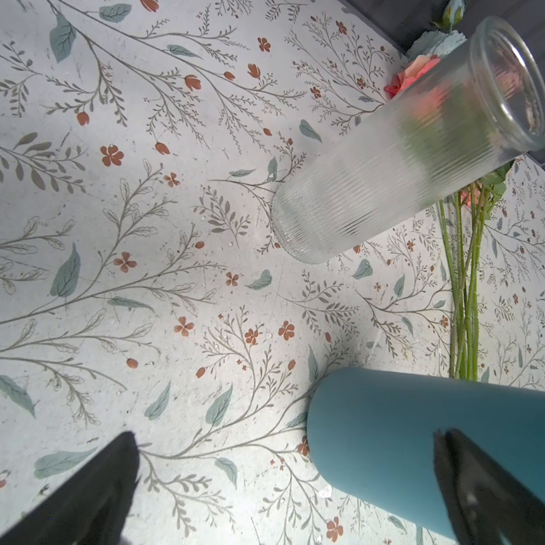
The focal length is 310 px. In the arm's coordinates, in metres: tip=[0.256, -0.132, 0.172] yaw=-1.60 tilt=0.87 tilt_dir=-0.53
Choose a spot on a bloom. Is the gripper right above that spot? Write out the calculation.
Bloom: pixel (122, 264)
Where the gripper would land: (177, 400)
Offset right in the picture ≈ -0.047 m
Offset up in the picture ≈ 0.092 m
Picture right, in the arm's axes = (cos(yaw), sin(yaw)) = (cos(-1.60), sin(-1.60)) = (-0.029, -1.000)
Picture up, in the arm's axes = (-sin(yaw), cos(yaw)) = (1.000, -0.029)
Move = offset right × picture right + offset up × picture up = -0.047 × (-0.029, -1.000) + 0.092 × (1.000, -0.029) = (0.093, 0.044) m
New position = tip + move = (0.256, -0.132) + (0.093, 0.044) = (0.349, -0.088) m
Distance to move = √(0.093² + 0.044²) = 0.103 m
Lined up (within 0.02 m)? 0.103 ≥ 0.02, so no
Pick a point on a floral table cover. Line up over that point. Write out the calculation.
Floral table cover: pixel (83, 296)
Where the gripper would land: (177, 400)
Offset right in the picture ≈ -0.068 m
Offset up in the picture ≈ 0.068 m
Picture right, in the arm's axes = (cos(yaw), sin(yaw)) = (cos(-1.60), sin(-1.60)) = (-0.029, -1.000)
Picture up, in the arm's axes = (-sin(yaw), cos(yaw)) = (1.000, -0.029)
Move = offset right × picture right + offset up × picture up = -0.068 × (-0.029, -1.000) + 0.068 × (1.000, -0.029) = (0.070, 0.066) m
New position = tip + move = (0.256, -0.132) + (0.070, 0.066) = (0.326, -0.066) m
Distance to move = √(0.070² + 0.066²) = 0.096 m
Lined up before moving (within 0.02 m)? 0.096 ≥ 0.02, so no
